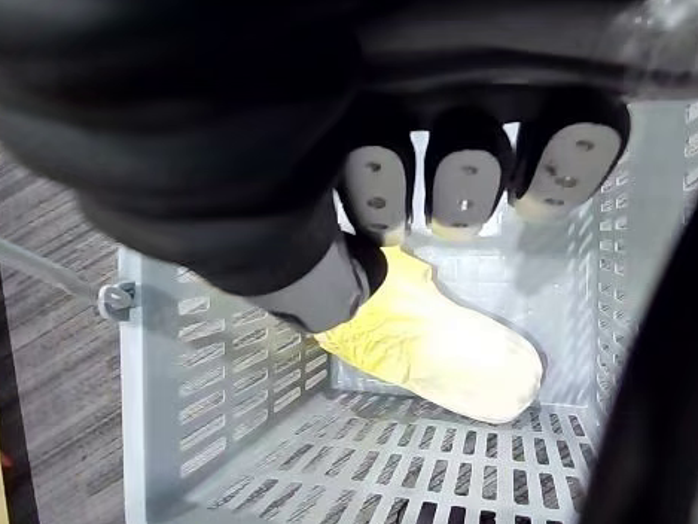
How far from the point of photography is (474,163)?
3.42 inches

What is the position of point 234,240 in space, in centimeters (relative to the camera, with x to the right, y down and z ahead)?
(-1.7, -0.3, 6.9)

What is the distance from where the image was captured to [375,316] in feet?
1.289

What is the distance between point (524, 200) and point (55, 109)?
89 mm

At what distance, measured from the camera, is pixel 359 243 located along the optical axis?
116 millimetres

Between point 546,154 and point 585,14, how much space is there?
2.6 centimetres

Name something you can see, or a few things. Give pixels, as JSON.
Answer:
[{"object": "pale yellow leafy vegetable", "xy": [430, 343]}]

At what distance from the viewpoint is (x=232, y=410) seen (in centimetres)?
28.8

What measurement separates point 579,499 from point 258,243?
0.257 m

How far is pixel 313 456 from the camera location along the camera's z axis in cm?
29.6

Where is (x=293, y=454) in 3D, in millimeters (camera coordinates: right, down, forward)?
(-35, 126, 298)

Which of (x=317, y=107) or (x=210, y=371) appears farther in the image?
(x=210, y=371)

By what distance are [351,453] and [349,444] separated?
0.010 metres

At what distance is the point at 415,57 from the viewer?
67 millimetres

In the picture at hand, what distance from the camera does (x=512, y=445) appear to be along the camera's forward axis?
29.6 centimetres

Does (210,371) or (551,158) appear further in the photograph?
(210,371)

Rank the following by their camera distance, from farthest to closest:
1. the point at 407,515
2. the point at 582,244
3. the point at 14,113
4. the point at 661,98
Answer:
1. the point at 582,244
2. the point at 407,515
3. the point at 661,98
4. the point at 14,113

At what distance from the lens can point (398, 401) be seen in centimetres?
35.5
